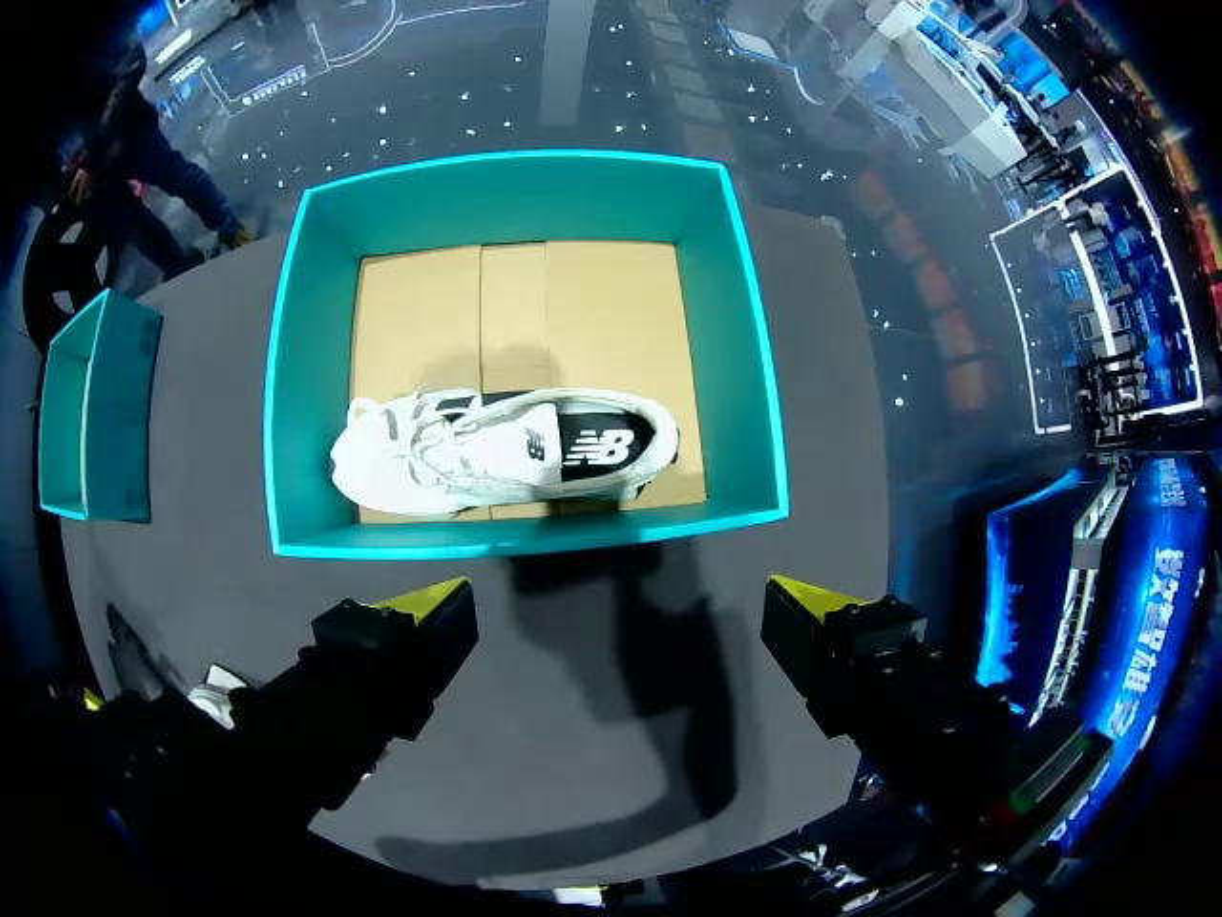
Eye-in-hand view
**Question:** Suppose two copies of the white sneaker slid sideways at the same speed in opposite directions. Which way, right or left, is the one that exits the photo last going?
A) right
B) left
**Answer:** A)

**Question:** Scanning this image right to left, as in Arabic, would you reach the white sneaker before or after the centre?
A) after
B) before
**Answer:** A)

